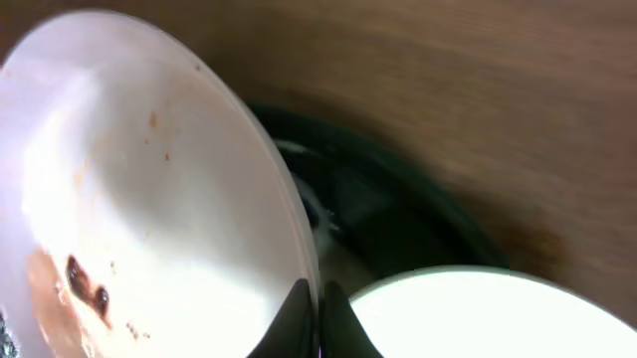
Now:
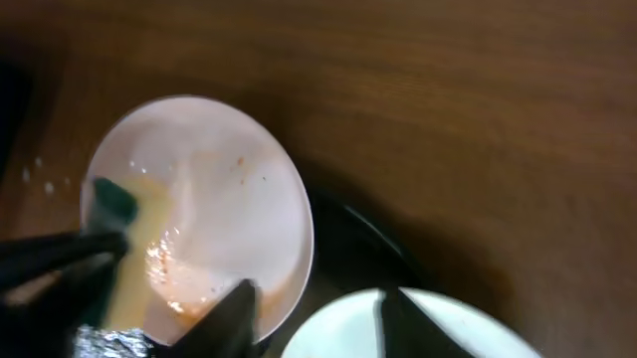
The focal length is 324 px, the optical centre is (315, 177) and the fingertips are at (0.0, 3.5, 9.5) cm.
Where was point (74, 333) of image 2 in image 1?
out of view
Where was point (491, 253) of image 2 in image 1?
[546, 213]
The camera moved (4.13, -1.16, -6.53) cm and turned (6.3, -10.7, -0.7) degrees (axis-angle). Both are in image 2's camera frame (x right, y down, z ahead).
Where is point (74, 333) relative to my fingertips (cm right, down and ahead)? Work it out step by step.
In image 1: out of view, so can't triangulate
Estimated depth ≈ 17.1 cm
Right of the camera ≈ -12.9 cm
Down from the camera ≈ 8.3 cm
Offset = (right, down, depth) - fingertips = (-12.9, 8.3, 17.1) - (0.0, 3.5, 9.5) = (-12.9, 4.8, 7.6) cm
Between the fingers? no
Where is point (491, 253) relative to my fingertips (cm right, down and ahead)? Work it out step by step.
In image 1: (546, 213)
Lens distortion: small
Corrected for the turn = (546, 213) rotated by (-6.3, 10.7, 0.7) degrees = (659, 263)
Parallax in x = 659 - 491 = 168 px
Pixels from centre = 659 - 315 = 344 px
Depth = (focal length · move right - pixels from centre · move ahead) / parallax = (324 · 4.13 - 344 · (-6.53)) / 168 = (1338.12 - (-2246.32)) / 168 = 3584.44 / 168 = 21.3 cm
Right of the camera = (x - centre x) · depth / focal length = (491 - 315) · 21.3 / 324 = 11.6 cm
Down from the camera = (y - centre y) · depth / focal length = (253 - 177) · 21.3 / 324 = 5.0 cm
Offset = (right, down, depth) - fingertips = (11.6, 5.0, 21.3) - (0.0, 3.5, 9.5) = (11.6, 1.5, 11.8) cm
Between the fingers? no
